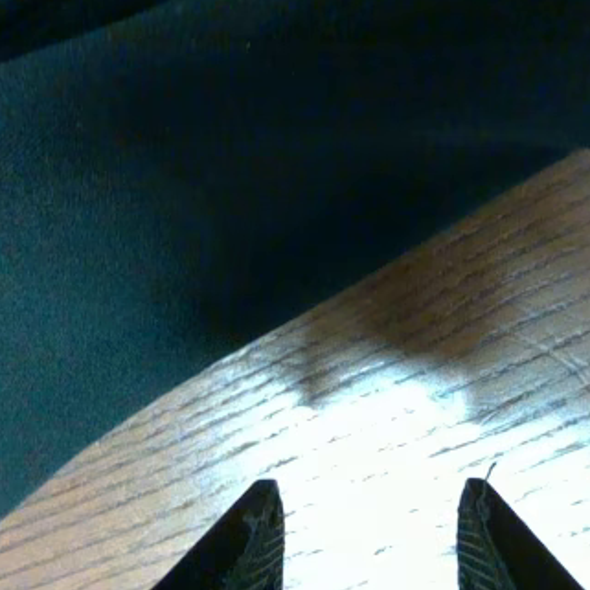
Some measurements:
How far is it from the fingertips to the dark fabric at [125, 160]?
The distance separating the dark fabric at [125, 160] from the fingertips is 7.2 cm.
